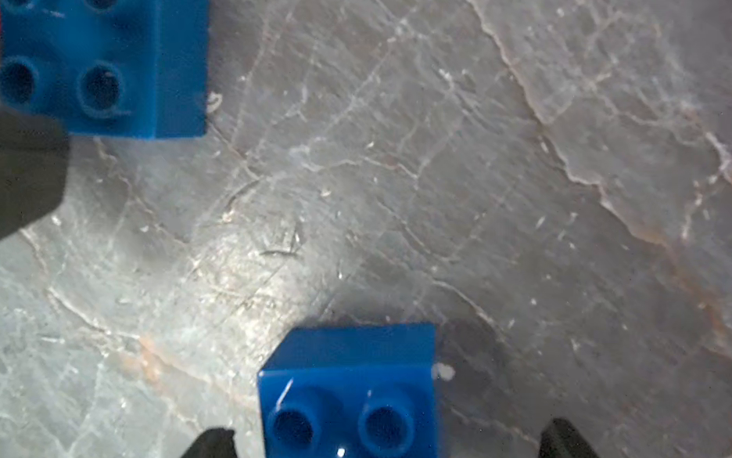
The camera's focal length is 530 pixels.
Find the distance between pixel 474,0 and pixel 498,77.
[A] 1.5 cm
[B] 2.9 cm
[A]
Find the distance between pixel 493,237 and pixel 174,393.
[A] 39.8 cm
[B] 7.8 cm
[C] 13.4 cm
[D] 23.1 cm
[B]
Find the distance between pixel 178,352 and pixel 303,247.
[A] 5.7 cm
[B] 3.7 cm
[B]
Find the distance between pixel 86,88 and the camera.
[A] 44.0 cm
[B] 9.2 cm
[C] 20.2 cm
[B]
For my depth test, please say which of pixel 474,0 and pixel 178,352 is the farther object.
[A] pixel 474,0
[B] pixel 178,352
[B]
distance from camera to pixel 174,393?
[A] 12.3 cm
[B] 6.5 cm
[A]
How far does the camera sit from pixel 303,247?
[A] 5.3 cm
[B] 11.2 cm
[B]
